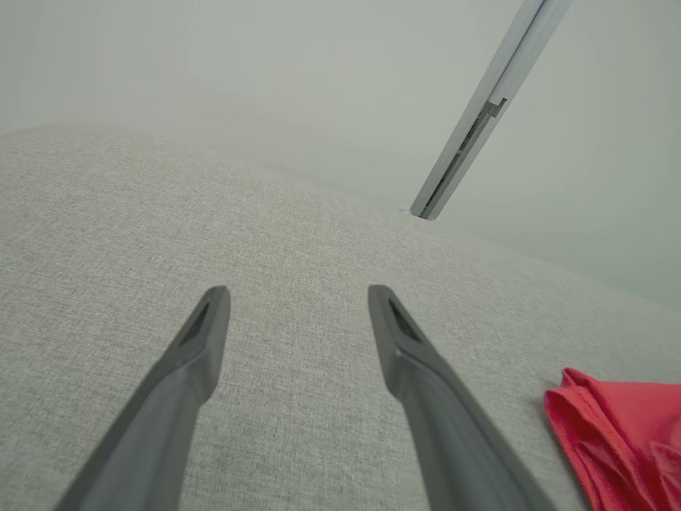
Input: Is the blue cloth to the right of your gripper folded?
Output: The cloth to the right is folded, but it's red rather than blue.
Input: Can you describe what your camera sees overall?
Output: A pale grey, fabric-textured surface fills most of the view, with your two grey gripper fingers reaching over it from the bottom edge. A folded piece of red cloth lies at the lower right. Behind the surface is a plain pale background with a slanted metal post.
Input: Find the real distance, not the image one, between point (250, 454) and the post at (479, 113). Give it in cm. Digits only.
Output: 74.9
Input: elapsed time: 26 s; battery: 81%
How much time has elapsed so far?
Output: 26 seconds
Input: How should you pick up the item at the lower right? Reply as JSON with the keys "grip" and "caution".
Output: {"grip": "pinch a raised fold between the two fingers", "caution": "close gently and lift slowly so the fabric doesn't slip or snag"}
